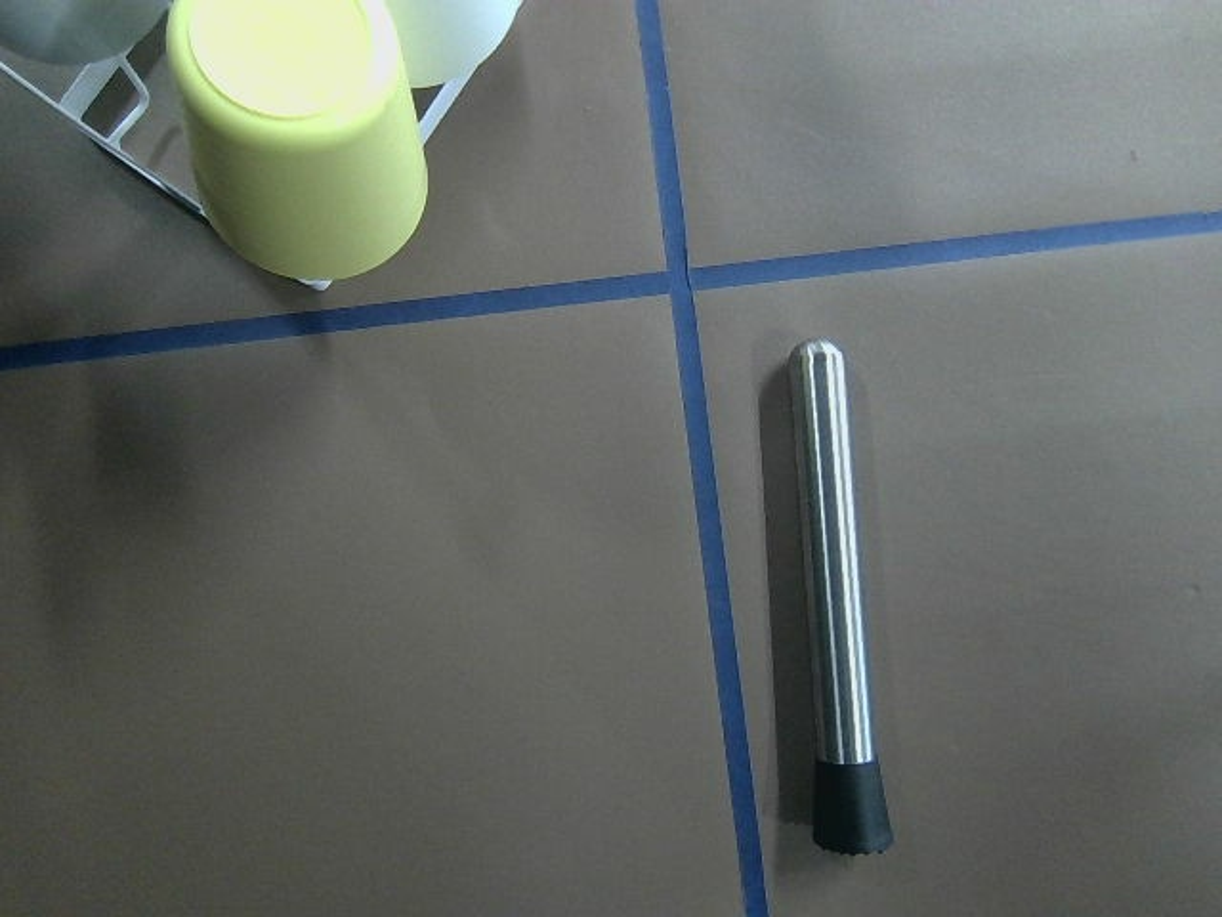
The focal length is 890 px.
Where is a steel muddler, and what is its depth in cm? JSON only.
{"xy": [833, 610], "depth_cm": 36.2}
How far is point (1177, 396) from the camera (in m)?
0.384
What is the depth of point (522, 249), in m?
0.380
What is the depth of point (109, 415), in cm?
37.3
